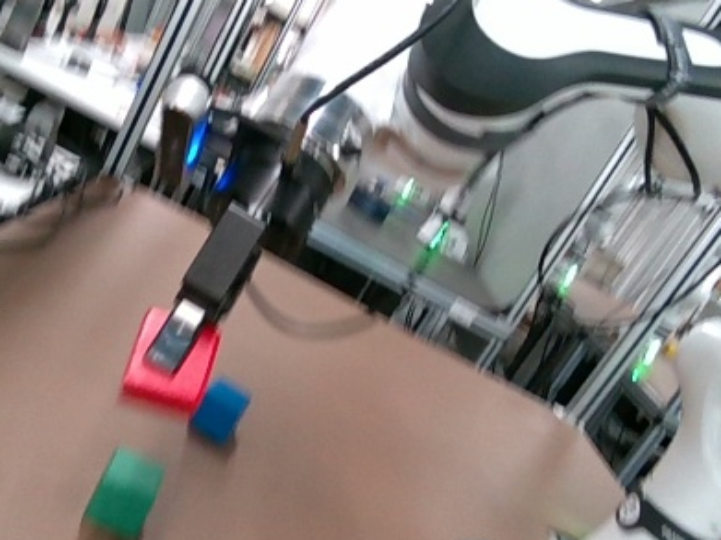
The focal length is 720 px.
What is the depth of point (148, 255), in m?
1.299
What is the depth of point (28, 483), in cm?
64.4
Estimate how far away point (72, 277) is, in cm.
106.6
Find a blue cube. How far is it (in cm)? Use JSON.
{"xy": [222, 408], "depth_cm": 84.6}
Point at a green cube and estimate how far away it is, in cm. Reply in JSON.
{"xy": [128, 487], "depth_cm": 62.7}
